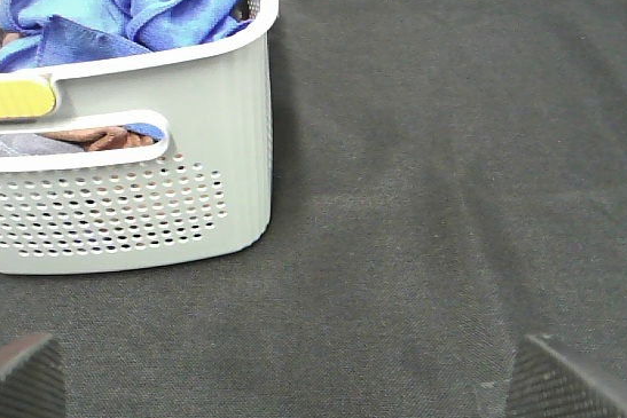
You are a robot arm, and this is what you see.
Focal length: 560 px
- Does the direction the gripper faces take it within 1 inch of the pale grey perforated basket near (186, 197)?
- No.
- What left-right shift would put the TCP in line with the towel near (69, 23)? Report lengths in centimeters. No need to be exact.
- Left 16 centimeters.
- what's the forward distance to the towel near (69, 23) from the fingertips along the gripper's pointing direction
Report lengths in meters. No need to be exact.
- 0.37 meters.
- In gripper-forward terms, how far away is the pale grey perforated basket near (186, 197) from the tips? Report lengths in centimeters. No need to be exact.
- 26 centimeters.
